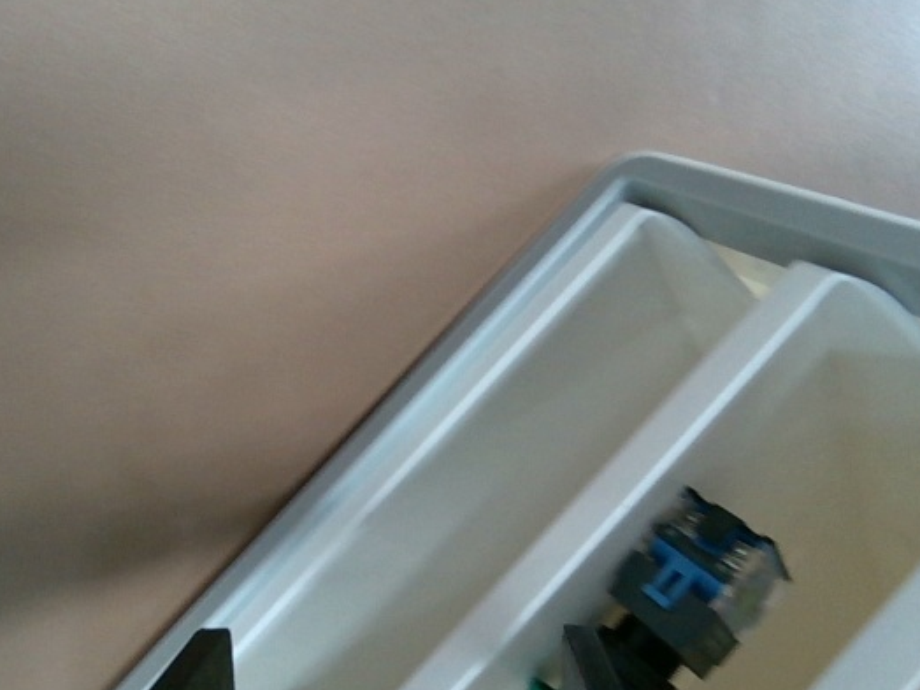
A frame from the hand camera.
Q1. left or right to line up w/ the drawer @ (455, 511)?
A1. right

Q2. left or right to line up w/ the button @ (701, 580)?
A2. right

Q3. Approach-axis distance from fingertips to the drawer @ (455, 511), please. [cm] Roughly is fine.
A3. 8

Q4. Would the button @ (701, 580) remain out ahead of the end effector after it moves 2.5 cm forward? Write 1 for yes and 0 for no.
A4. 0

